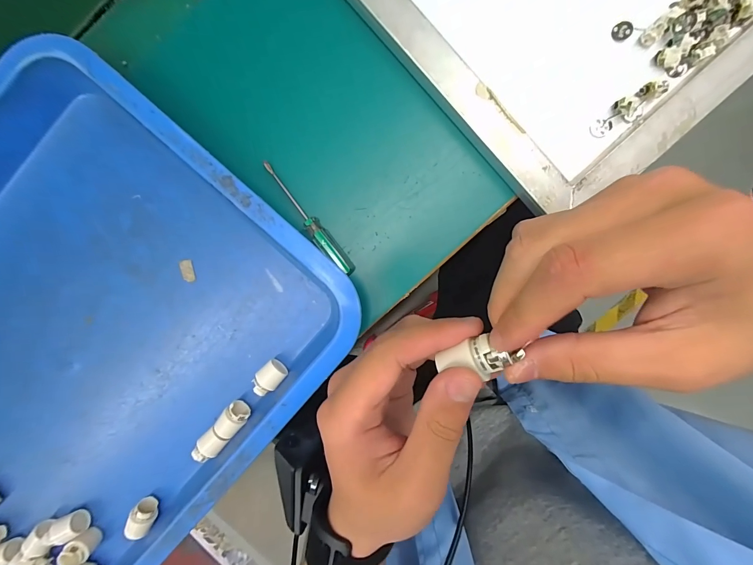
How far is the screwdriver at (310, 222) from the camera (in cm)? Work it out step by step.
Edges: (262, 164), (353, 272)
Actual size across the line of sight ≈ 11.9 cm
Apparent size = √((353 − 262)² + (272 − 164)²) = 141 px
Focal length ≈ 330 px
Distance from the camera = focal length × actual size ÷ apparent size = 330 × 11.9 ÷ 141 = 27.9 cm
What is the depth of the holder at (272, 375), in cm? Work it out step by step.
Edges: (254, 392), (283, 363)
Actual size across the line of sight ≈ 3.5 cm
Apparent size = √((283 − 254)² + (392 − 363)²) = 41 px
Distance from the camera = focal length × actual size ÷ apparent size = 330 × 3.5 ÷ 41 = 28.2 cm
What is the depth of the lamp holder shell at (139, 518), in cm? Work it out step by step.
Edges: (154, 496), (128, 539)
Actual size across the line of sight ≈ 4.5 cm
Apparent size = √((154 − 128)² + (539 − 496)²) = 50 px
Distance from the camera = focal length × actual size ÷ apparent size = 330 × 4.5 ÷ 50 = 29.7 cm
